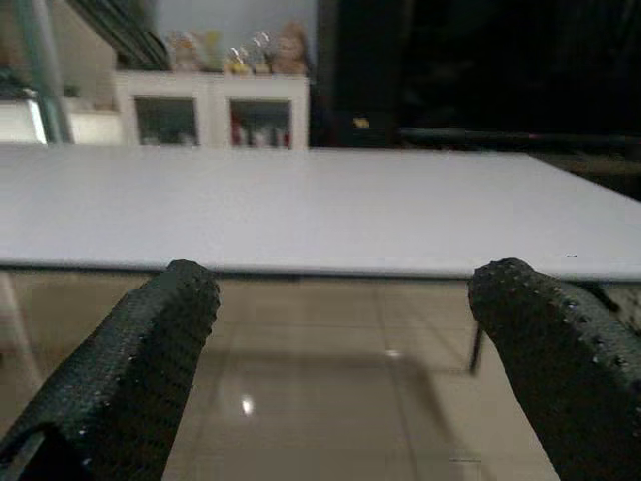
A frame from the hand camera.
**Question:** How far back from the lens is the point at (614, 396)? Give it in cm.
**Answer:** ~6 centimeters.

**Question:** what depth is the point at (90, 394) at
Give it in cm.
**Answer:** ~6 centimeters.

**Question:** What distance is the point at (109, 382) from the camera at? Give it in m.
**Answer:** ~0.06 meters.

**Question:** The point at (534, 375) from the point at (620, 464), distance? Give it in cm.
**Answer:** ~2 centimeters.

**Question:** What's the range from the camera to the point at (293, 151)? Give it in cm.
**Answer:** ~97 centimeters.

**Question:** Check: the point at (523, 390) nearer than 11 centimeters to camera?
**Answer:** Yes.

